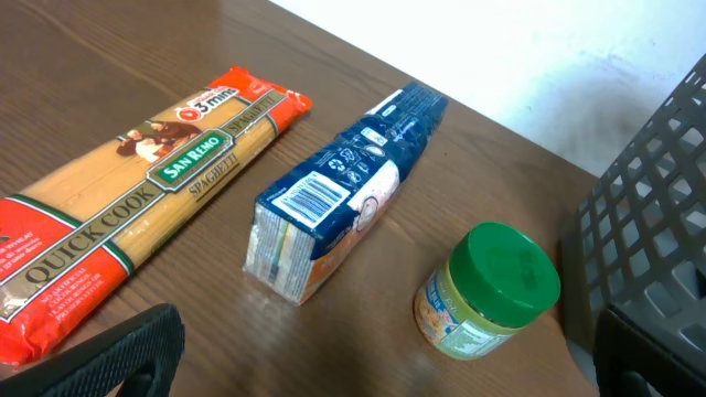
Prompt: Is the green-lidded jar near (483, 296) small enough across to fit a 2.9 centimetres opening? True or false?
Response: false

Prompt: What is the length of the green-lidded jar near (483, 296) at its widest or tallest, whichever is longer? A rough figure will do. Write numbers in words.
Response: ten centimetres

